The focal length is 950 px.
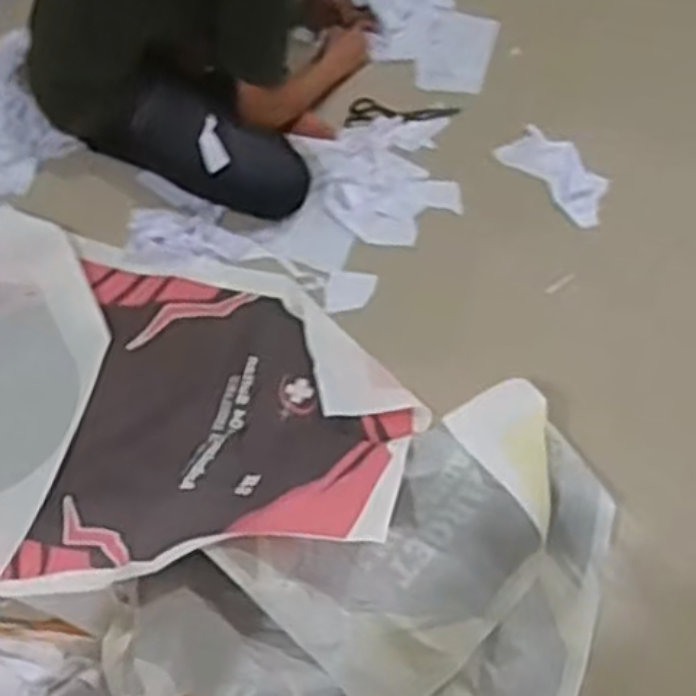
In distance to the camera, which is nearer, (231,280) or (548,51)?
(231,280)

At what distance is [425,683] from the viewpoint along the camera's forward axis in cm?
131.6

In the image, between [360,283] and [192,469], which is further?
[360,283]

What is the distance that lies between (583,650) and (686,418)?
44.5 cm

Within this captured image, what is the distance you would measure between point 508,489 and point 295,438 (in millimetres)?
381

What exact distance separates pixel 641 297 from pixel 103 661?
1.034m

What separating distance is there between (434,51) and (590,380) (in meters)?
0.744

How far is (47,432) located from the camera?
149.1 centimetres

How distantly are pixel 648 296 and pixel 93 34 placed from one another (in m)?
1.052

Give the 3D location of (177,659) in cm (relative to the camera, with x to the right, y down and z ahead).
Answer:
(-23.2, 42.3, 126.8)

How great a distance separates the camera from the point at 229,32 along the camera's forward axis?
5.384 feet

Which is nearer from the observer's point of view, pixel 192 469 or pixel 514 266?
pixel 192 469

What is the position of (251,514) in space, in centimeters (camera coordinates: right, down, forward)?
(-13.7, 23.5, 133.3)

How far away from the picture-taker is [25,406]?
59.09 inches

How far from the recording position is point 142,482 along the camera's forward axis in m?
1.481

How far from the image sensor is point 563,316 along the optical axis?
1.664 meters

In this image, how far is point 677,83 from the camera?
1909 mm

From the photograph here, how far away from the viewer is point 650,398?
5.173ft

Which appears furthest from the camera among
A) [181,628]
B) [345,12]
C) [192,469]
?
[345,12]

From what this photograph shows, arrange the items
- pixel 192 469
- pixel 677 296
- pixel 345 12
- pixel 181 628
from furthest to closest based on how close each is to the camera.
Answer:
pixel 345 12 > pixel 677 296 > pixel 192 469 > pixel 181 628

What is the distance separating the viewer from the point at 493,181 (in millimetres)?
1786

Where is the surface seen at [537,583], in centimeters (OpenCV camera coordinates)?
(27.1, 33.7, 135.6)

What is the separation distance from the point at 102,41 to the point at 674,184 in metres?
1.036
